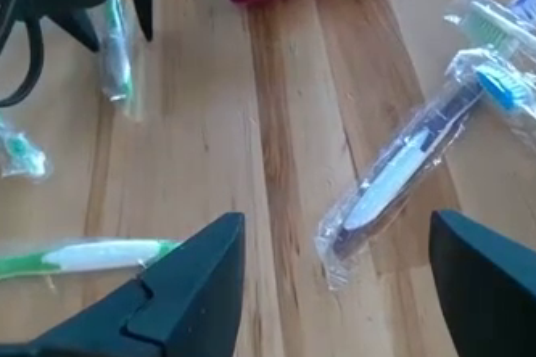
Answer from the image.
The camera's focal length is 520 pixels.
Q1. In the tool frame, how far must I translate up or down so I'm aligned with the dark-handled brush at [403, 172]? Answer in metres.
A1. You'd move 0.044 metres down.

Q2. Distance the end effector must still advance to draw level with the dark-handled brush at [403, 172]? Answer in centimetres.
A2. About 12.5 centimetres.

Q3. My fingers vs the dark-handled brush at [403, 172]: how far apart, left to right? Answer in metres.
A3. Roughly 0.038 metres right.

